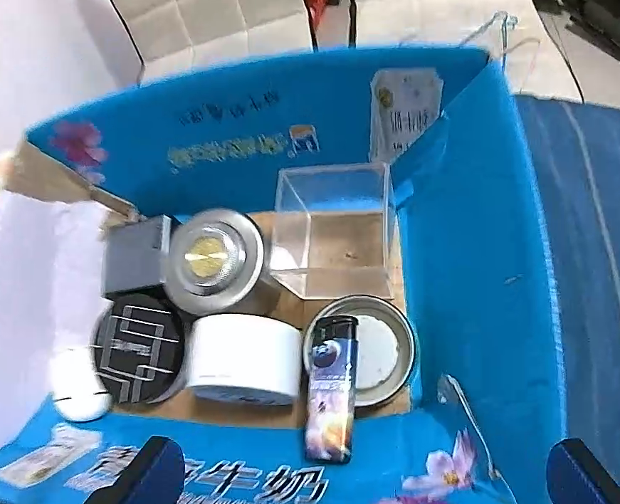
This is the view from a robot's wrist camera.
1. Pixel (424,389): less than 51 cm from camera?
yes
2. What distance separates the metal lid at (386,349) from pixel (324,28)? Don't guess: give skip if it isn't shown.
about 138.4 cm
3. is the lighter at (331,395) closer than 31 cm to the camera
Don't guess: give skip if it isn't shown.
yes
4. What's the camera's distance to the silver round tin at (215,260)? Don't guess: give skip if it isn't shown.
about 26.9 cm
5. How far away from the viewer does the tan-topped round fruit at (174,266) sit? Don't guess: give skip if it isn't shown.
skip
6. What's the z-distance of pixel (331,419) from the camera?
about 22.7 cm
